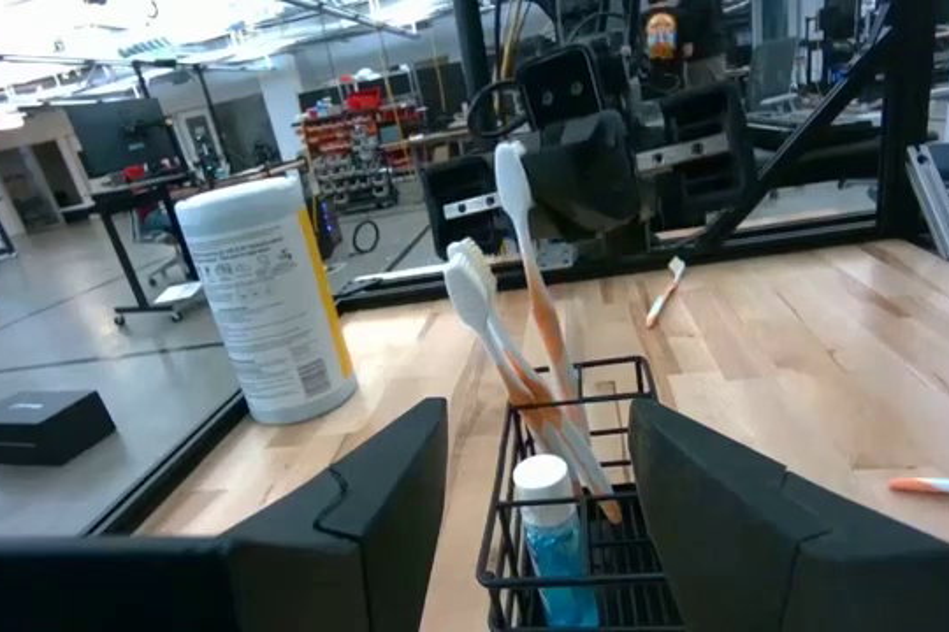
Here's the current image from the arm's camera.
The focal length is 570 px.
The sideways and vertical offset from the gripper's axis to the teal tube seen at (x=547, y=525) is 0.015 meters right and 0.104 meters down.
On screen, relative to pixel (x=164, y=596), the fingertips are higher.
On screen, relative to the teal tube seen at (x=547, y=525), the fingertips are higher.
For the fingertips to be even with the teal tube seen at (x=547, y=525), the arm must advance 0.094 meters.
